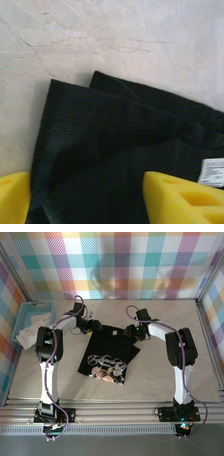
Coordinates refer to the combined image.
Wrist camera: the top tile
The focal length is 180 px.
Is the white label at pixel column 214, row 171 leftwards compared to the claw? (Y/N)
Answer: N
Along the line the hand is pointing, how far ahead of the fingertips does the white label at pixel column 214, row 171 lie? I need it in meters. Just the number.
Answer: 0.074
